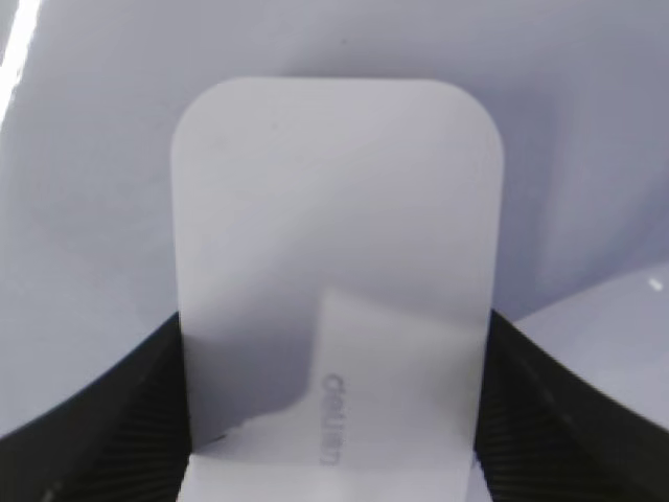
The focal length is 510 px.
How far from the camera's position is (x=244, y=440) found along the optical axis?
0.109 meters

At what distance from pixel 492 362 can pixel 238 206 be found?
0.056 metres

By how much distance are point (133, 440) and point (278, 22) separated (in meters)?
0.092

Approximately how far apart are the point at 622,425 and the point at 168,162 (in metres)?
0.114

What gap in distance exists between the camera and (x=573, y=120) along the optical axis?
121mm

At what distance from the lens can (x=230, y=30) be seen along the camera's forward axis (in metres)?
0.122

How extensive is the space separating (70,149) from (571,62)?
12.6cm

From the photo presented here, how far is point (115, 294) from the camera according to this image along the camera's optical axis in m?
0.150

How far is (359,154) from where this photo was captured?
9.2 centimetres

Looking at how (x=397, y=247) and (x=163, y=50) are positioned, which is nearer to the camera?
(x=397, y=247)

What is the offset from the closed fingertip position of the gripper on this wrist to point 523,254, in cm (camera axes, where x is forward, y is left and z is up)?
(1.3, -5.0, 1.9)

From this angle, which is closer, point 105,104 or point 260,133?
point 260,133

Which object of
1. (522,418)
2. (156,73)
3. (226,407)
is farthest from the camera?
(156,73)

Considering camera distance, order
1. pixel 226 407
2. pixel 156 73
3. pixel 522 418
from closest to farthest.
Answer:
pixel 522 418, pixel 226 407, pixel 156 73

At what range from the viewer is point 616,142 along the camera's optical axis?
0.401 ft

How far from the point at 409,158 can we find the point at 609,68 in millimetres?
60

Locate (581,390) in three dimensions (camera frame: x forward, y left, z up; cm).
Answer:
(8.2, -3.9, -2.5)

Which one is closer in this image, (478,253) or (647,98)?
(478,253)

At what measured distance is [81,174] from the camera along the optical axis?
5.48 inches

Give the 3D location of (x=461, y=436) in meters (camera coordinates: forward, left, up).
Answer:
(0.108, -0.026, -0.043)

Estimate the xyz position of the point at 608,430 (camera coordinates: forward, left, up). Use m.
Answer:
(0.071, -0.037, -0.027)

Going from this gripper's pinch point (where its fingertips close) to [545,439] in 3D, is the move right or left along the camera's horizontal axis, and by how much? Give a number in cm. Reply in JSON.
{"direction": "right", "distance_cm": 3.2}

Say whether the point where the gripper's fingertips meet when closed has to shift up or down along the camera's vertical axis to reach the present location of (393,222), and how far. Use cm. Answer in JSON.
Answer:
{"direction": "up", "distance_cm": 2.7}

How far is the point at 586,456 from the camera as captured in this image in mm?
65

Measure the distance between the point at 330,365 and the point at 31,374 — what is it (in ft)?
0.373

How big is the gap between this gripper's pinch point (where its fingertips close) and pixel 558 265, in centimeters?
6.2

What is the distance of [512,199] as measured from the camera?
129 mm
